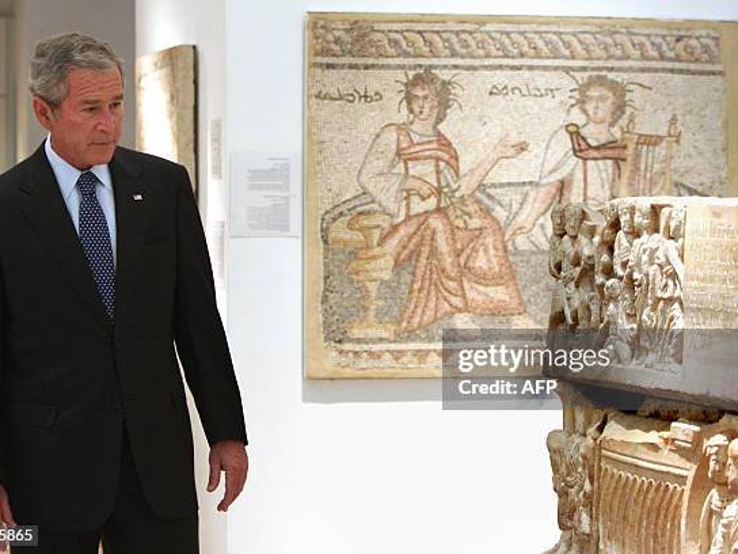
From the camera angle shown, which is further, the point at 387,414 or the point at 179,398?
the point at 387,414

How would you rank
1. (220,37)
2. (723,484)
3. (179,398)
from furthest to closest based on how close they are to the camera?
(220,37) → (723,484) → (179,398)

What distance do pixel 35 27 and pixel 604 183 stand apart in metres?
6.17

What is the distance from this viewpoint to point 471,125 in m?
7.41

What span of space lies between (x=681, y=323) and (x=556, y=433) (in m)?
1.21

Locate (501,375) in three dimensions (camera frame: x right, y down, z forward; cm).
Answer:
(62, 46, 748)

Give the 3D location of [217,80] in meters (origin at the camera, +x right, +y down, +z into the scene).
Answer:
(-0.70, -0.90, 7.35)

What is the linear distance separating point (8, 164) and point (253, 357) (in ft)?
27.6

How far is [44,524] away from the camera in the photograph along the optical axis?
396 cm

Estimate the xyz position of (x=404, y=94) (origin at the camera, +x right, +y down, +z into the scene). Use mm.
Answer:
(166, -841, 7348)

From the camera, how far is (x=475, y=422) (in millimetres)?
7450

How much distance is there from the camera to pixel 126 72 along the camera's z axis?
41.9ft

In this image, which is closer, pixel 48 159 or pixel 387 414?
pixel 48 159

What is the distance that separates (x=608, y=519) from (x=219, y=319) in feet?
6.86

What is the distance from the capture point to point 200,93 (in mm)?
7663

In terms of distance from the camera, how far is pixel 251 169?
7175mm

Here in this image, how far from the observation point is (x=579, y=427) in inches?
238

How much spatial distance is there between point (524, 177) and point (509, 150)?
145 mm

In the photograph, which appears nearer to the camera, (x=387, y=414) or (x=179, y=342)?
(x=179, y=342)

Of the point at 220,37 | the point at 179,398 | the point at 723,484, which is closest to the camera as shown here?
the point at 179,398

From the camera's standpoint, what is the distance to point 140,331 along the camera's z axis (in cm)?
401

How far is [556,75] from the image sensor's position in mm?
7470

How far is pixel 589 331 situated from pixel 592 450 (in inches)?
17.1
